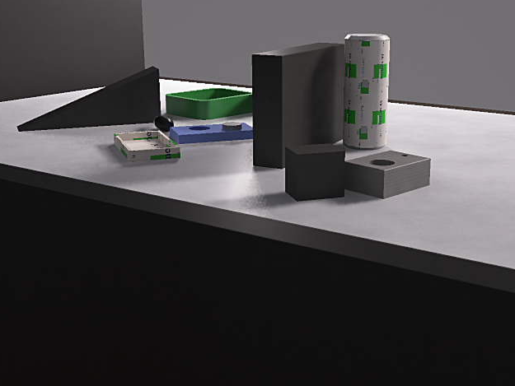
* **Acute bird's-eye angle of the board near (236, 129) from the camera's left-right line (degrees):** 18
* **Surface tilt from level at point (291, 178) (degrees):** 90
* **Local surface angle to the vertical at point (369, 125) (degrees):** 0
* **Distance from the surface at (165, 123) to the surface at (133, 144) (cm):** 8.9
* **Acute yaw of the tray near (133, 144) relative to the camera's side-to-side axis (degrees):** 71
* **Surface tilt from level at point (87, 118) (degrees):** 90
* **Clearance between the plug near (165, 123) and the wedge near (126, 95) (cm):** 3.3
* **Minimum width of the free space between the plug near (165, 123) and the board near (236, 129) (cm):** 1.8
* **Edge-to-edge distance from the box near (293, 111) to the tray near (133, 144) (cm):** 9.2
